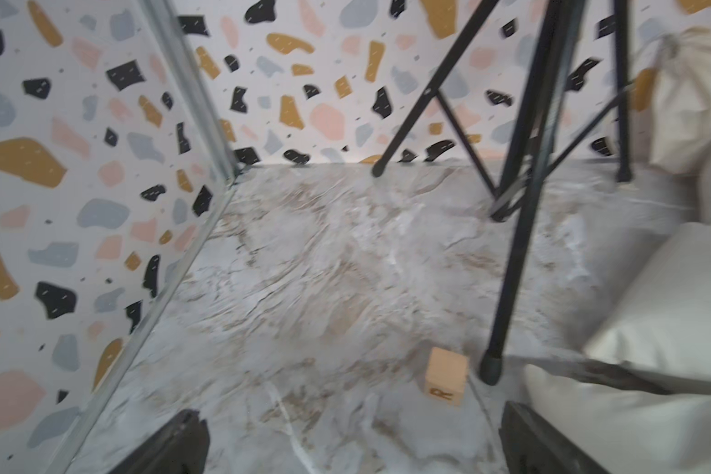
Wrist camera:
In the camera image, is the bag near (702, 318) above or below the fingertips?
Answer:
above
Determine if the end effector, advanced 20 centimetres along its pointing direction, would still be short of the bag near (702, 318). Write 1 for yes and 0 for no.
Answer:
0
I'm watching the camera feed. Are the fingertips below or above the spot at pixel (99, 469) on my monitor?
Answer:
above
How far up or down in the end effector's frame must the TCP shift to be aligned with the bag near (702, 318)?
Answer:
4.7 centimetres down
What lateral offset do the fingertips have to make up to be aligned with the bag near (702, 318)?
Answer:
24.0 centimetres to the right
